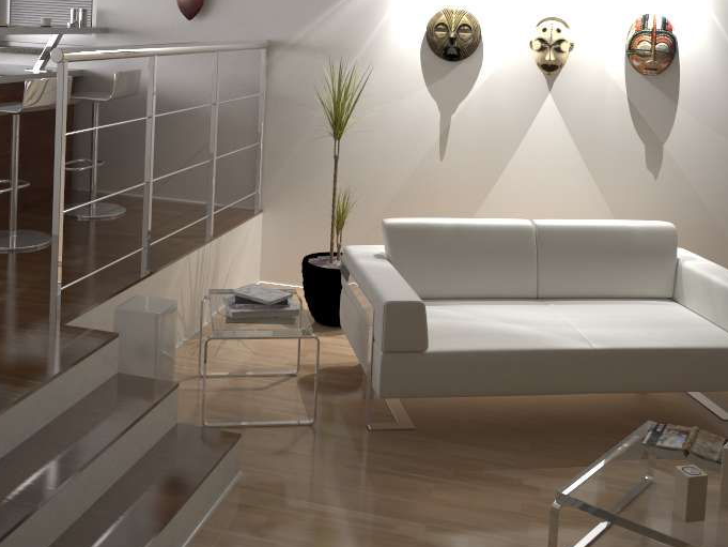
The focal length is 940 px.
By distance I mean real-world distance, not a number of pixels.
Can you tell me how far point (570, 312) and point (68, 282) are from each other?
222cm

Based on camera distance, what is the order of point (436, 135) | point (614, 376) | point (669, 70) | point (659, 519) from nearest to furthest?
point (659, 519)
point (614, 376)
point (669, 70)
point (436, 135)

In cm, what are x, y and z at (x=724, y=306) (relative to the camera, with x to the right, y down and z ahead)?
(158, 13, 428)

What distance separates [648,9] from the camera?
16.4 feet

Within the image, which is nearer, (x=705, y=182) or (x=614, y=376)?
(x=614, y=376)

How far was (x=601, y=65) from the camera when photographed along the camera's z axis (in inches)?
202

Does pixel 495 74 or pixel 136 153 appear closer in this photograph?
pixel 495 74

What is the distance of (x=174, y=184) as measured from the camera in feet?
19.4

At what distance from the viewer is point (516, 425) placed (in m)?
4.16

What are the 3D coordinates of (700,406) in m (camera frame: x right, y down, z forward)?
(1.51, 0.57, 4.48)

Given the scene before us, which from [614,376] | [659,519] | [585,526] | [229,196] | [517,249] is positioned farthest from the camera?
[229,196]

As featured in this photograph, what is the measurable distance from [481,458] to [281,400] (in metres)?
0.91

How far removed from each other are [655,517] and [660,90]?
2793mm

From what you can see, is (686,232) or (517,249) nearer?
(517,249)

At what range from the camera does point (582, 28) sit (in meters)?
5.09

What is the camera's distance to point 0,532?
2584 mm

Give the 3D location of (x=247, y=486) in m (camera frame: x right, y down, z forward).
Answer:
(-0.41, 0.73, 3.53)

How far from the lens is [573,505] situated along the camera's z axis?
10.1ft

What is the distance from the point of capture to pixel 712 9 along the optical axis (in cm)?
492

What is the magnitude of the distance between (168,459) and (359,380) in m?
1.34

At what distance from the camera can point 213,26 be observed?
5.58 m

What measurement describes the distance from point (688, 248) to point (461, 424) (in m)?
1.94

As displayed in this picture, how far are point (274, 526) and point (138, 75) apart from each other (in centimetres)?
301
